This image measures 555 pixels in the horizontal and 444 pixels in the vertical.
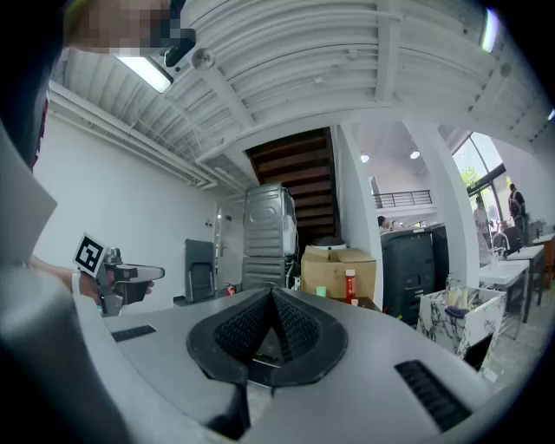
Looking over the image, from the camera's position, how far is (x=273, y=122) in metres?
1.33

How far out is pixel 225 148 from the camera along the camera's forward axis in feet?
5.26

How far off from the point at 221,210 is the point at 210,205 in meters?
0.30

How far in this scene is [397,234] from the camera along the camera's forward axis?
96.7 centimetres

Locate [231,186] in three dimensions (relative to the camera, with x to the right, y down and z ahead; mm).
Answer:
(-926, -708, 2478)

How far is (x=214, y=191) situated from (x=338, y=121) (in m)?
2.71

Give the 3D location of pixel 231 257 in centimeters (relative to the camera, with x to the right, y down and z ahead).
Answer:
(-109.3, 83.9, 292.8)

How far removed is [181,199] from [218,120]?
1.49m

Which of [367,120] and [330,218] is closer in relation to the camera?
[367,120]

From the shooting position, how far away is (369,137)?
2657 millimetres

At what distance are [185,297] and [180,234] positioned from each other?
109.1 centimetres

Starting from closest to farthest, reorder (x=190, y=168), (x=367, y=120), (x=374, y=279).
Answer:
(x=374, y=279), (x=367, y=120), (x=190, y=168)

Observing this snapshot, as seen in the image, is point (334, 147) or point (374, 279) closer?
point (374, 279)

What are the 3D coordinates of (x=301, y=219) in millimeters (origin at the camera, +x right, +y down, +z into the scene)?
(518, -36, 2822)

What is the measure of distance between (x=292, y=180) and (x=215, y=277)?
2.42 m

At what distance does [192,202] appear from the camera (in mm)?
2282

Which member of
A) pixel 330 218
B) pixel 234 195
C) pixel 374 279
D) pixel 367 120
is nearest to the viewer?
pixel 374 279

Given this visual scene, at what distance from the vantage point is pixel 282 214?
138.3cm

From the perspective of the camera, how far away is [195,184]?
7.402ft

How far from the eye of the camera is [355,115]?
115.0 cm

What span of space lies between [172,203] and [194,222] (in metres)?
0.56

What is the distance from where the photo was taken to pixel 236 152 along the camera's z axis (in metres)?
1.74

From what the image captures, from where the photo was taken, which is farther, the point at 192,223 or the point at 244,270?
the point at 192,223
